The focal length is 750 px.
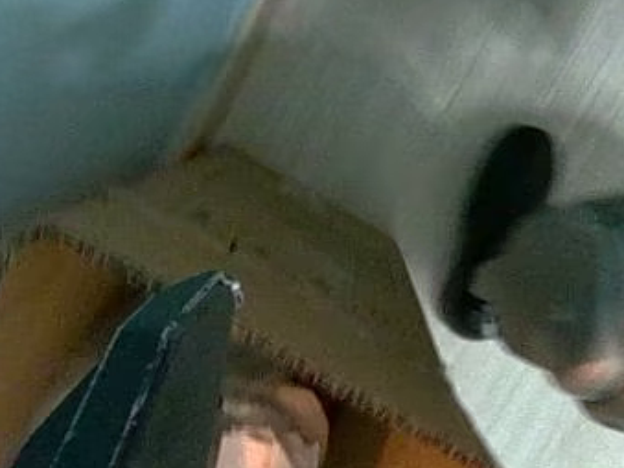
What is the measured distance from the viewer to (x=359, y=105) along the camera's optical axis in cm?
63.8

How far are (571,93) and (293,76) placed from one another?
23.7 centimetres

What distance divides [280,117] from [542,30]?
0.764ft

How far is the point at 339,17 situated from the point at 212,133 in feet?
0.47

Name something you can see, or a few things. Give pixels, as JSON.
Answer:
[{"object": "open cardboard box", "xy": [310, 319]}]

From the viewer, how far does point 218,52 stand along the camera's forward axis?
1.972 feet

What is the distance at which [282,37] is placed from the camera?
0.63 metres

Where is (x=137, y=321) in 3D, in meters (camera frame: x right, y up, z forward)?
(-0.020, -0.010, 0.092)

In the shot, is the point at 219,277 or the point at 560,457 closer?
the point at 219,277

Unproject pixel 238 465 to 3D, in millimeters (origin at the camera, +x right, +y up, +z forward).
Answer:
(-41, -131, 436)

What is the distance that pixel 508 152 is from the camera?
0.63 meters

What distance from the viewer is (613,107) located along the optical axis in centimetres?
61.5

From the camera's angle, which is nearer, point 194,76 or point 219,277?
point 219,277

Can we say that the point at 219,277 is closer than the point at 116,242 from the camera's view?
Yes

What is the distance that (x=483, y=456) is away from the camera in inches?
10.19

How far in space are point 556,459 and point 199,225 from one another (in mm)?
459

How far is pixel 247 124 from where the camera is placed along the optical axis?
0.65 metres

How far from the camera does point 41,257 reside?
309 mm
